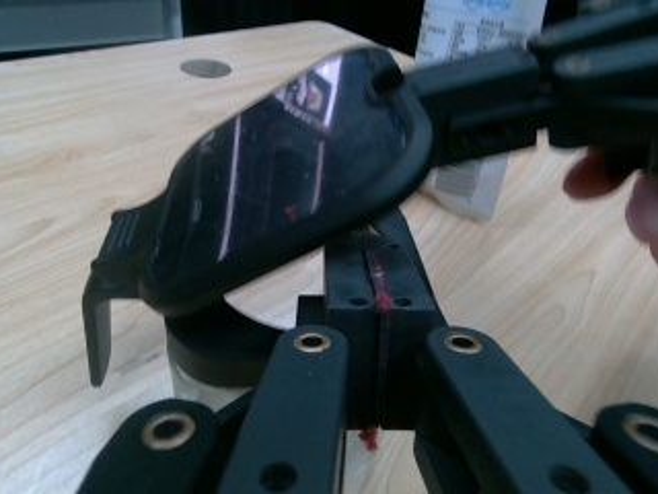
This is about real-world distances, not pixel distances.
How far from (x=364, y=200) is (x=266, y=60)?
1.430ft

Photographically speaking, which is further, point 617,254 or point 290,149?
point 617,254

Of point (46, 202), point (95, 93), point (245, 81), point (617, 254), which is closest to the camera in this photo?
point (46, 202)

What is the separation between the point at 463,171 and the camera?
0.944 ft

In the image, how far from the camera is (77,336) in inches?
7.52

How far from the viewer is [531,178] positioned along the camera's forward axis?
1.199ft

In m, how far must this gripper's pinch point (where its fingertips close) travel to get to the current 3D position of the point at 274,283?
0.126

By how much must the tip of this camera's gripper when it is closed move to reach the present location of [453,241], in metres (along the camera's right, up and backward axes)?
(0.072, 0.011, -0.171)

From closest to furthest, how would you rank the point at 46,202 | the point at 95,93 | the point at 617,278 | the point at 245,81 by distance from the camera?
the point at 46,202 < the point at 617,278 < the point at 95,93 < the point at 245,81

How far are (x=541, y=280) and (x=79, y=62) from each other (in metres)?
0.426

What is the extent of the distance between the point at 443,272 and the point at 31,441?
8.24 inches

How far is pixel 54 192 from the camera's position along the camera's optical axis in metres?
0.262

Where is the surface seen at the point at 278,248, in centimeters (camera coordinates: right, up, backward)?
(-1.1, 0.0, -10.0)

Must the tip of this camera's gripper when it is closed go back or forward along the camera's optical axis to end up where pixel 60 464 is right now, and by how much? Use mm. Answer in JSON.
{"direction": "forward", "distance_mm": 39}

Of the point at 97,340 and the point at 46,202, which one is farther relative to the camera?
the point at 46,202

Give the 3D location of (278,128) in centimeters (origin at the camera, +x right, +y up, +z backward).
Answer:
(-1.3, 3.1, -11.7)

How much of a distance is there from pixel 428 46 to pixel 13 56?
1562 millimetres

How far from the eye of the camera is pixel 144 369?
0.185 meters

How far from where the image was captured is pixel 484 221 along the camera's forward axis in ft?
0.997

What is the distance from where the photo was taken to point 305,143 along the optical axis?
11.0 centimetres

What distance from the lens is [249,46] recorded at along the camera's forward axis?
0.507m

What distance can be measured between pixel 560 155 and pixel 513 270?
19.3 centimetres

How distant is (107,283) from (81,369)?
0.080 meters

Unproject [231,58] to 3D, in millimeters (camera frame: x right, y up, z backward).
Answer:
(-104, 199, -469)

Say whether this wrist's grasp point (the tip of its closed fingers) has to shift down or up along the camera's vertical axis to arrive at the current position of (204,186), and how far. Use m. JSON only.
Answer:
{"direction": "up", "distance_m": 0.024}

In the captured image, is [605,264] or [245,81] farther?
[245,81]

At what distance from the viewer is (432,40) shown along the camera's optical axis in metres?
0.260
